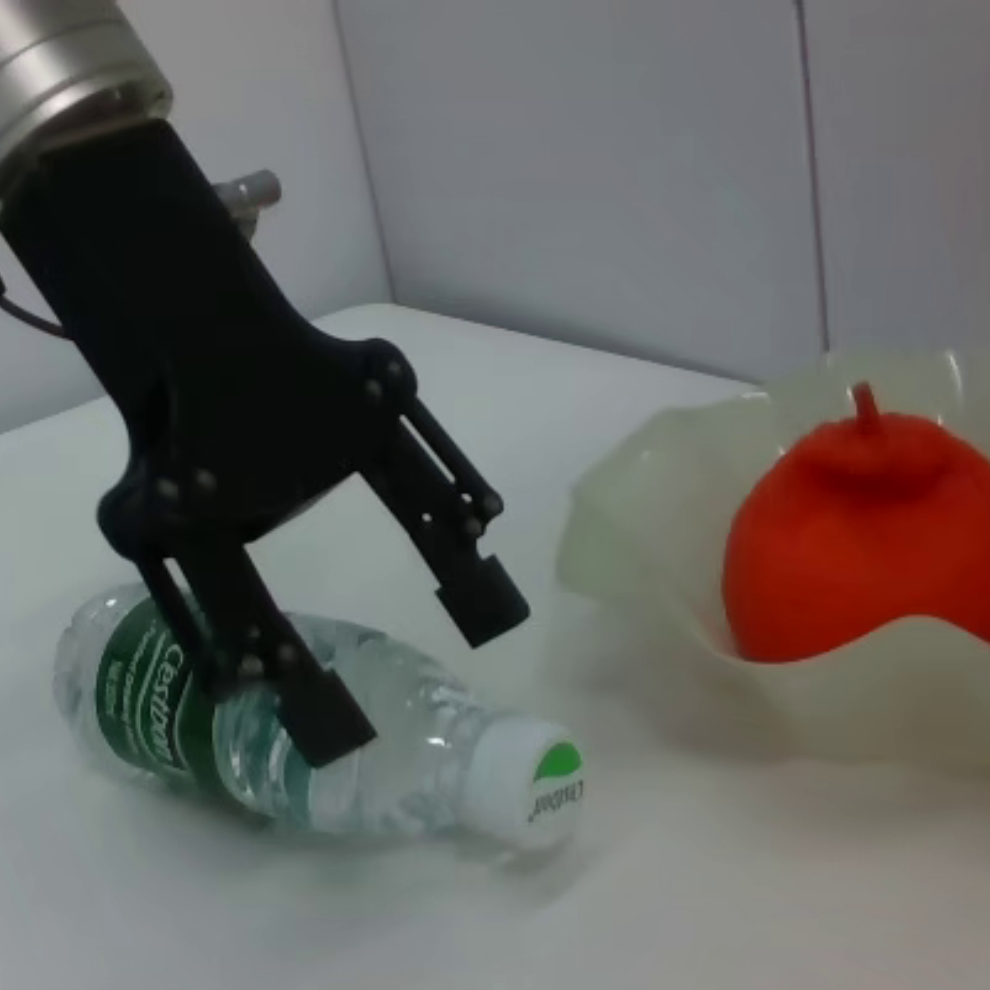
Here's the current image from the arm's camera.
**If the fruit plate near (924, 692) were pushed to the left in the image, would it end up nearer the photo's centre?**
Yes.

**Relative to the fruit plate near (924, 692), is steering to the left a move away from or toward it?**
Away from.

